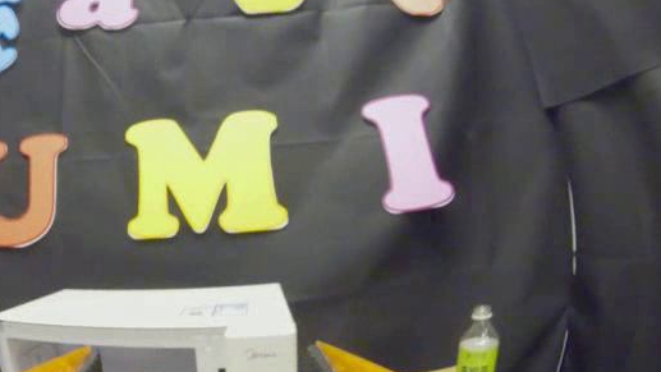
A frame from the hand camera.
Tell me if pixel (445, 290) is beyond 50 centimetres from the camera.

Yes.

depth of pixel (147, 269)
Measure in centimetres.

Somewhere near 80.3 centimetres.

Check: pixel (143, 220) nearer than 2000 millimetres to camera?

Yes.

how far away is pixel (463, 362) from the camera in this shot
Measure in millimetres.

The camera is 567 millimetres from pixel (463, 362).

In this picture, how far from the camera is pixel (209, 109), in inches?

35.0 inches from the camera.

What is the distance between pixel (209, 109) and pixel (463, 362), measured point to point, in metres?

Straight line: 0.782 metres.

